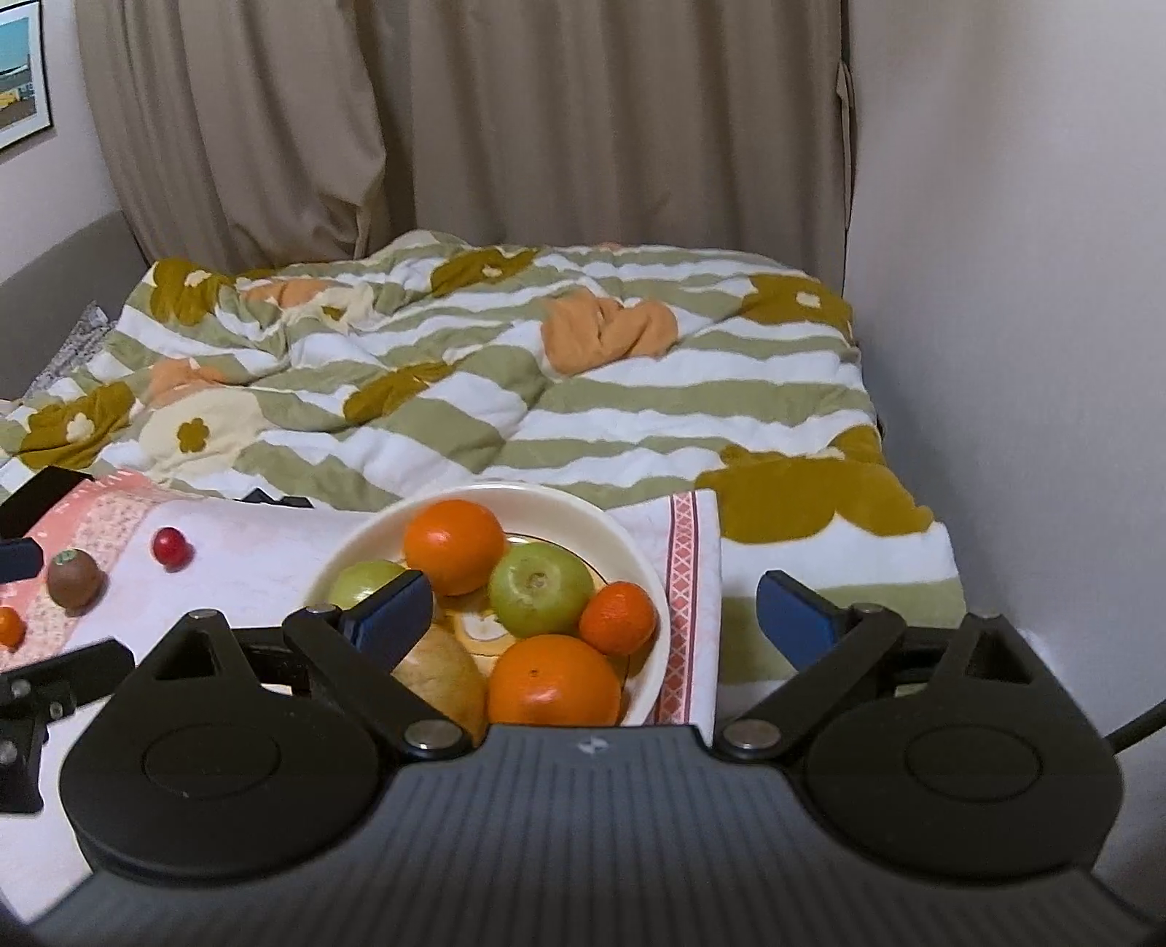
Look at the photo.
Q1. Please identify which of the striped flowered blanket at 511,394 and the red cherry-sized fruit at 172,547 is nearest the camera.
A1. Going with the red cherry-sized fruit.

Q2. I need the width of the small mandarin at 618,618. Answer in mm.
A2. roughly 32mm

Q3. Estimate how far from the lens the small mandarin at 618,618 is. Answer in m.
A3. The depth is 0.230m.

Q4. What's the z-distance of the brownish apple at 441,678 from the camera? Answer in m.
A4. Maybe 0.198m.

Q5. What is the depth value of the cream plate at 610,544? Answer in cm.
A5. Somewhere near 29.1cm.

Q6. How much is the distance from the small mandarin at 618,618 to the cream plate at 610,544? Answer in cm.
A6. Just about 6.5cm.

